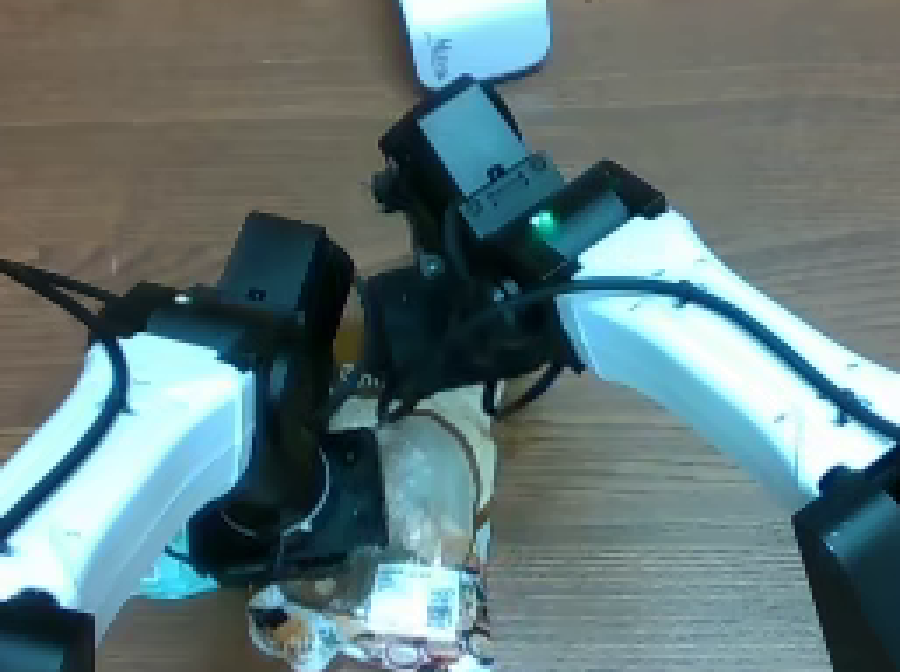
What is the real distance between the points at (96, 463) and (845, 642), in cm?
26.7
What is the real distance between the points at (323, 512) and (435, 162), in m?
0.182
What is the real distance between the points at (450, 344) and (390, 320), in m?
0.036
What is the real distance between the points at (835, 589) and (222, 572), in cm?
36.9
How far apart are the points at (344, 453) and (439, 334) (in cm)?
7.9
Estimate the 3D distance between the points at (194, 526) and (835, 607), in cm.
38.0
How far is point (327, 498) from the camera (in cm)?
79.6
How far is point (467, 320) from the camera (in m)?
0.806
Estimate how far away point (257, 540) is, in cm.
79.2
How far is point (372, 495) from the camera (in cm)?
81.0
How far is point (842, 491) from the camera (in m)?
0.534
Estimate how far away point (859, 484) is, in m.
0.533
